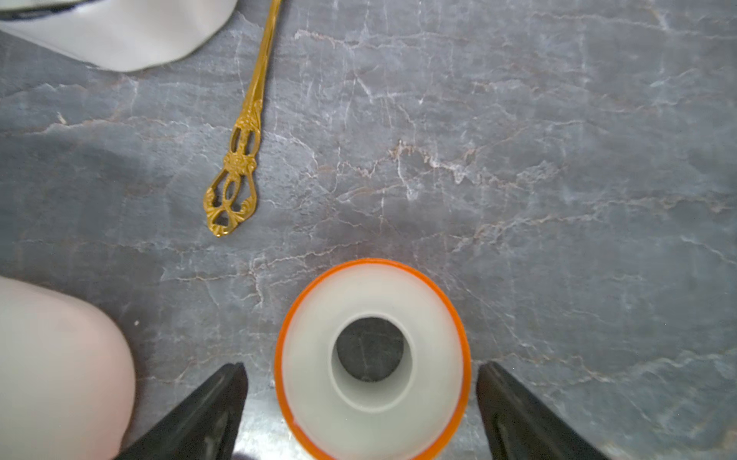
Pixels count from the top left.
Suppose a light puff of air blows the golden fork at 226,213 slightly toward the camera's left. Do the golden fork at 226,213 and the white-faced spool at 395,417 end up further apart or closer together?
further apart

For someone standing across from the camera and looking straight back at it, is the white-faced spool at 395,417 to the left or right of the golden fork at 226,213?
left

